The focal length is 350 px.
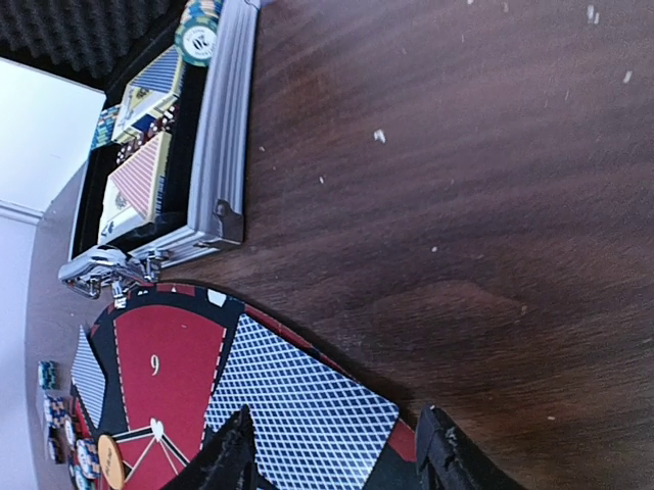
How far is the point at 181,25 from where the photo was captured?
0.195 meters

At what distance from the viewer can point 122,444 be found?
7.98 inches

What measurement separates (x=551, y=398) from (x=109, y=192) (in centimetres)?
29.7

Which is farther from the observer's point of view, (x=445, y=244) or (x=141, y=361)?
(x=141, y=361)

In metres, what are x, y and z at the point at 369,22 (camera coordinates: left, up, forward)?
(-0.020, 0.117, 0.159)

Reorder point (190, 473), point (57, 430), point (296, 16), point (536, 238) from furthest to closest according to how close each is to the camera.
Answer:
point (57, 430) → point (296, 16) → point (536, 238) → point (190, 473)

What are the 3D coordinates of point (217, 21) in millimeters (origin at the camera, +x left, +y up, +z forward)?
(78, 150, 194)

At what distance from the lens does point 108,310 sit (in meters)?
0.242

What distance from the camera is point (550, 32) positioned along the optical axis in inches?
4.15

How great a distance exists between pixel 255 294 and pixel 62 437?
40.6 centimetres

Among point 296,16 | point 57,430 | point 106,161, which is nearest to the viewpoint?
point 296,16

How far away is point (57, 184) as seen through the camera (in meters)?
0.488

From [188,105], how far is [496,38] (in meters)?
0.190

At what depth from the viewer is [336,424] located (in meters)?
0.118

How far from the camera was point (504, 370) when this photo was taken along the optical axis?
9.5 cm

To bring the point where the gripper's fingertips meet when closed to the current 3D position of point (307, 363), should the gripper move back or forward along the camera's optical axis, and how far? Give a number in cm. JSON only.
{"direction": "forward", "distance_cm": 3.9}

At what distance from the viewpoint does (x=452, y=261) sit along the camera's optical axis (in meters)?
0.113

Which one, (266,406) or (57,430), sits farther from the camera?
(57,430)

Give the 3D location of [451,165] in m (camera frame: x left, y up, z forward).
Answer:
(-0.044, 0.028, 0.120)

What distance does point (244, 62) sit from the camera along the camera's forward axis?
19.4 centimetres

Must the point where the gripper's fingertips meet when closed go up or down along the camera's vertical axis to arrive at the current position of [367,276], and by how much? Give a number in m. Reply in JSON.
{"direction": "up", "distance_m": 0.042}

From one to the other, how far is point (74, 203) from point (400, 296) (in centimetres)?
46.8

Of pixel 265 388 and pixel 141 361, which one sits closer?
pixel 265 388

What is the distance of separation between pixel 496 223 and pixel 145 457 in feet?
0.827

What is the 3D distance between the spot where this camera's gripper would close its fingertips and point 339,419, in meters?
0.028

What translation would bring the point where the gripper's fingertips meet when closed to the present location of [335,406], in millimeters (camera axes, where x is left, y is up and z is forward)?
(0, -7, 28)

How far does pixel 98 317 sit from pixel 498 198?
12.20 inches
